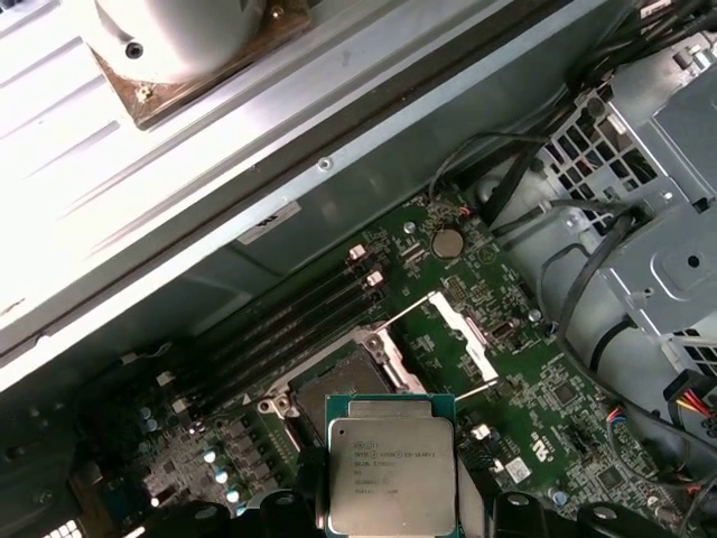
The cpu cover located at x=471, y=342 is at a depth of 29.0 centimeters.
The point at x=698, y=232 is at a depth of 21.4 centimeters.
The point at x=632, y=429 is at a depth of 28.4 centimeters.
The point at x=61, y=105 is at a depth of 34.4 centimeters.
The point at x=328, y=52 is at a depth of 33.8 centimeters.
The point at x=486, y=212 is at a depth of 31.3 centimeters.
